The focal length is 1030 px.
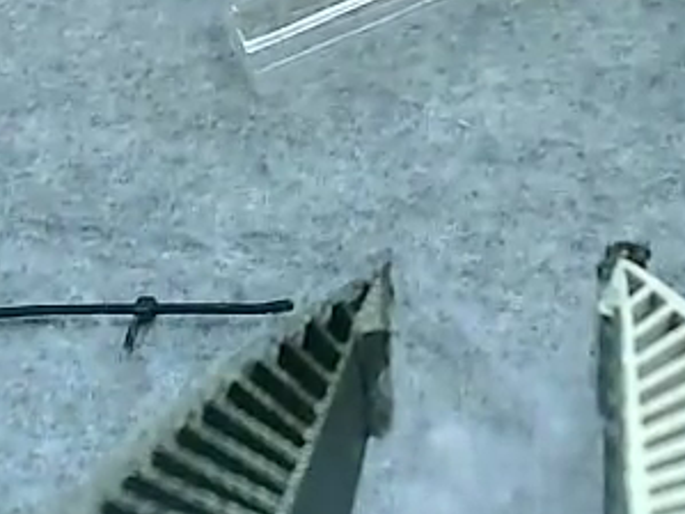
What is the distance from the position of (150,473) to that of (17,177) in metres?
0.184

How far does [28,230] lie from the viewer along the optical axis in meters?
0.260

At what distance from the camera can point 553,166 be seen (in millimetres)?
243

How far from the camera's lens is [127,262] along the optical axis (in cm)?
25.1

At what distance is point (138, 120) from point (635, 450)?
0.196 meters

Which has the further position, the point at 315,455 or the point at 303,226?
the point at 303,226

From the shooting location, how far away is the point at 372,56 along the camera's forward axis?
0.267 meters

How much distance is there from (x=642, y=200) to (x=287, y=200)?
8.4 centimetres

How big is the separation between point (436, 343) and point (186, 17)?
0.392ft

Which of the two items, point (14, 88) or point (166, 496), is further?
point (14, 88)

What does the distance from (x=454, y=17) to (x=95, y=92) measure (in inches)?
3.83

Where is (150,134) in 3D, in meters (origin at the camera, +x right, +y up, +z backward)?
(-0.049, 0.031, -0.267)

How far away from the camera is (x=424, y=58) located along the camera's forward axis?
0.867 feet

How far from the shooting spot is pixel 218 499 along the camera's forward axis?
99mm

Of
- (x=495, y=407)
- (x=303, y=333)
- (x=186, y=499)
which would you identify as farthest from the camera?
(x=495, y=407)

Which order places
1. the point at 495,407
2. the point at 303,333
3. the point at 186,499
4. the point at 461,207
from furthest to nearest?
the point at 461,207, the point at 495,407, the point at 303,333, the point at 186,499

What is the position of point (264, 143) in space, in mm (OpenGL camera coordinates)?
(-20, 28, -260)

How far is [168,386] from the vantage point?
0.236 meters

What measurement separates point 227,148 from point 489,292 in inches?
3.03

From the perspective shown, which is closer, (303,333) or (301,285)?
(303,333)

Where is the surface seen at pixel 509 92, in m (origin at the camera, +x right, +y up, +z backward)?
(0.042, 0.041, -0.255)

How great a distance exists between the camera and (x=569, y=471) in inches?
8.33

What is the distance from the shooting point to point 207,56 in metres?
0.276
